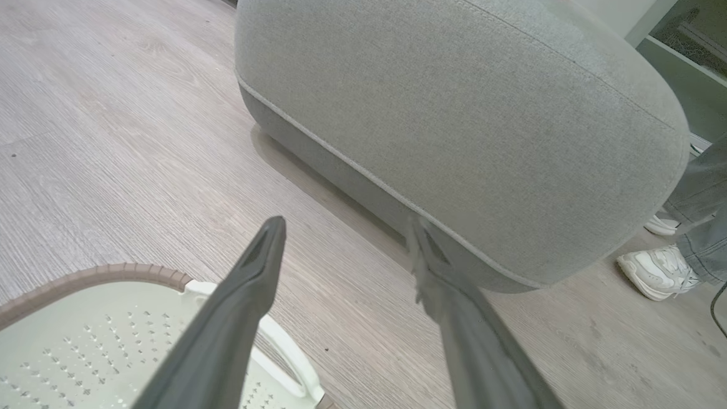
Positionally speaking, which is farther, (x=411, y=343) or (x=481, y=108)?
(x=411, y=343)

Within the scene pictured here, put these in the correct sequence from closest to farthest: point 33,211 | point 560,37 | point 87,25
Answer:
1. point 560,37
2. point 33,211
3. point 87,25

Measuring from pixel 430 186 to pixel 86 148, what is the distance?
49.7 centimetres

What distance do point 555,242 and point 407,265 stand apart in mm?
221

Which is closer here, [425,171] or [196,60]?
[425,171]

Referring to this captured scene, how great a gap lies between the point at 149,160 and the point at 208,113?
0.523ft

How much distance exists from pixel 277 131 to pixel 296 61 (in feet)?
0.420

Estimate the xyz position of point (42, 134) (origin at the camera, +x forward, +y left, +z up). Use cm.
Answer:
(40.6, 46.9, 10.1)

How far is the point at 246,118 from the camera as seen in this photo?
1.964 feet

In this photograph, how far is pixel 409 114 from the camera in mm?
354

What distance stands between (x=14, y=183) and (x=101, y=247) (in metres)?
0.150

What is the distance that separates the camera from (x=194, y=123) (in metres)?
0.535

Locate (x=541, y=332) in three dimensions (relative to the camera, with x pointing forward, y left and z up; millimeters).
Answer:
(525, -300, -216)

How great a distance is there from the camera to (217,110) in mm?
581

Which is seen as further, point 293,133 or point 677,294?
point 677,294

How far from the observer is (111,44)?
0.595m

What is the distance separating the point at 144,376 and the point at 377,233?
0.356 m

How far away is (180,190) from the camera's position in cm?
43.6

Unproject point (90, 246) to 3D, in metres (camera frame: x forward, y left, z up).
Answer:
(0.342, 0.322, -0.051)

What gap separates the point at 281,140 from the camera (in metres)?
0.497

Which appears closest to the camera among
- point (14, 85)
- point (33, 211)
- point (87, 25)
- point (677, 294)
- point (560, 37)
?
point (560, 37)

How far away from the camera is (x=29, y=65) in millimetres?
476

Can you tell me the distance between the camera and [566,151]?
0.296 metres
